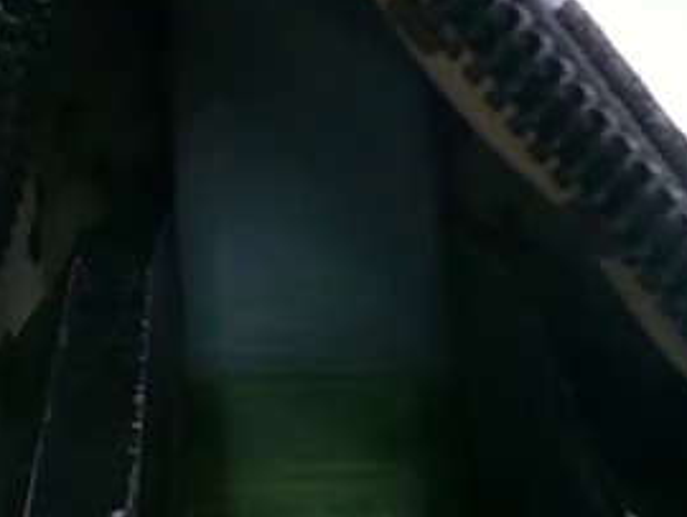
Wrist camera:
Please identify which of pixel (354, 500) and pixel (561, 77) is nearest the camera.
=> Pixel (561, 77), it seems.
Compute the depth of pixel (248, 322) in camera coordinates.
=> That's 8.2 centimetres.
Depth reading at pixel (197, 207)?
=> Roughly 8.2 centimetres.
